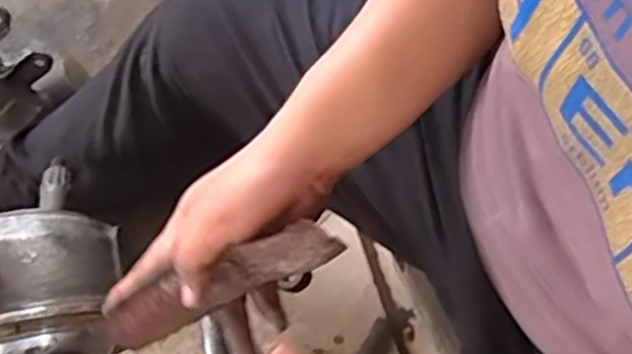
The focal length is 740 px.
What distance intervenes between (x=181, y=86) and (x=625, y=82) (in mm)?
519

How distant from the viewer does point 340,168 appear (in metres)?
0.50

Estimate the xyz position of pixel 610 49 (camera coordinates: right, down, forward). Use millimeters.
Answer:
(119, -52, 299)

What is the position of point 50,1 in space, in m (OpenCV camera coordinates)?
(-0.427, -0.282, 1.186)

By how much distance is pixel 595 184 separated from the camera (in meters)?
0.36

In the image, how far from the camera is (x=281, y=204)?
47.8cm

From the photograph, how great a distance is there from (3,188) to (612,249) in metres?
0.77

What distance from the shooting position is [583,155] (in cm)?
35.8

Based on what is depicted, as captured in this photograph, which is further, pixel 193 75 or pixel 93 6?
pixel 93 6

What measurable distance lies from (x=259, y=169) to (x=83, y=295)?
211mm

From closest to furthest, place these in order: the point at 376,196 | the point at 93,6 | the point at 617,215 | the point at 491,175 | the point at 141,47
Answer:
the point at 617,215 → the point at 491,175 → the point at 376,196 → the point at 141,47 → the point at 93,6

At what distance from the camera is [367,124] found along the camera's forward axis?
1.638 feet

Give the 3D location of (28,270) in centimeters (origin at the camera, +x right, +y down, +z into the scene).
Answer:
(-22.5, 7.3, 58.2)

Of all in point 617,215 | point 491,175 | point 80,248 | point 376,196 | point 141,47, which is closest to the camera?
point 617,215

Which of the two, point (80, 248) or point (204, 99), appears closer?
point (80, 248)

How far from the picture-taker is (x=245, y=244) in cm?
46.8

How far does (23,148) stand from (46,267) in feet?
1.10

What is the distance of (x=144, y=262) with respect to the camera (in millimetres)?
496

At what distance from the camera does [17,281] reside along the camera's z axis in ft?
1.88

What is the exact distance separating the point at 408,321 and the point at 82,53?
64.4cm

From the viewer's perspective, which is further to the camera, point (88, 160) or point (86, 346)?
point (88, 160)

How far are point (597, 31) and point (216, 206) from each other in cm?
25.0

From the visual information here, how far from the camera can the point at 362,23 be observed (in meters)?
0.51
